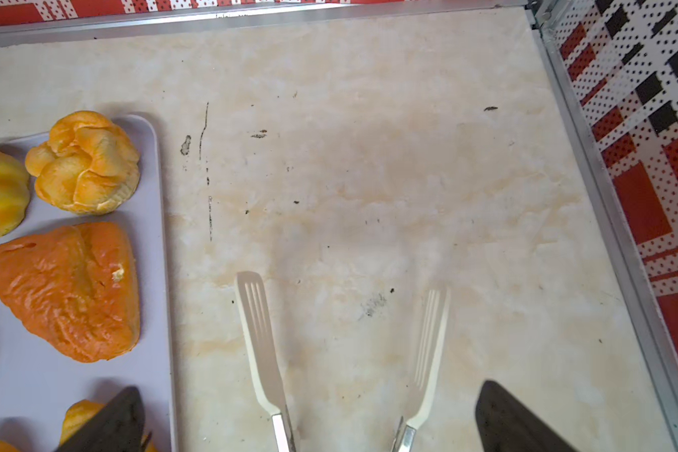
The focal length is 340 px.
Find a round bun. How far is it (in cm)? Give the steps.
Position in the image: (82, 166)
Edges: (49, 133), (122, 202)
Size in the image = √((122 − 49)² + (202 − 133)²) = 100 px
Actual size ≈ 8.6 cm
Depth = focal length × actual size / size in the image = 340 × 8.6 / 100 = 29.2 cm
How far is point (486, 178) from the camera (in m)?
0.313
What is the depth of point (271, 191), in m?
0.320
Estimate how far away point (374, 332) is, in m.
0.273
